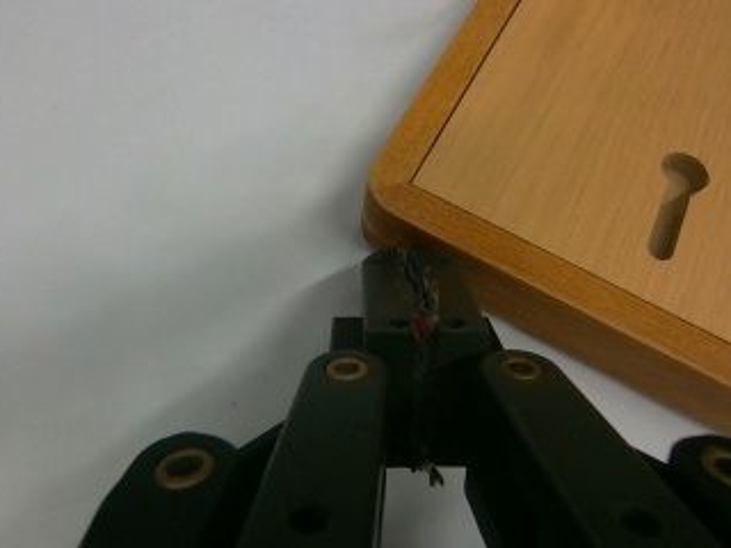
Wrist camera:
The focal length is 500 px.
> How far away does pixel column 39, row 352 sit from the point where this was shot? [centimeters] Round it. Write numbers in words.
twelve centimetres
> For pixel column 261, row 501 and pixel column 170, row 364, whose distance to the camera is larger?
pixel column 170, row 364
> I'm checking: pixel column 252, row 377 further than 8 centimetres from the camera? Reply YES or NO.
YES
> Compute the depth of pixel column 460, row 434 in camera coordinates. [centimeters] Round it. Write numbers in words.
eight centimetres
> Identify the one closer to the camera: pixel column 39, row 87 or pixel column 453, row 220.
pixel column 453, row 220
